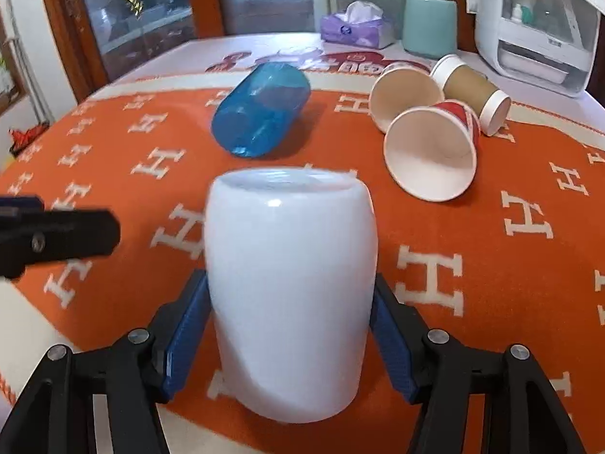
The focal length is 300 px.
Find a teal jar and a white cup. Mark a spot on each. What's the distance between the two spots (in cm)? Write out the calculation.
Teal jar: pixel (431, 12), depth ~ 41.7 cm
White cup: pixel (289, 237), depth ~ 8.1 cm
Difference across the image ~ 45.6 cm
Depth difference = 41.7 - 8.1 = 33.6 cm
Total distance = sqrt(difference across the image**2 + depth difference**2) = sqrt(45.6**2 + 33.6**2) = 56.6 cm
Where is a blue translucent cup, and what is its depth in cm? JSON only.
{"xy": [256, 114], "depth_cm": 24.5}
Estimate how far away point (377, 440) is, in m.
0.106
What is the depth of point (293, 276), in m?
0.083
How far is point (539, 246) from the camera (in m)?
0.167
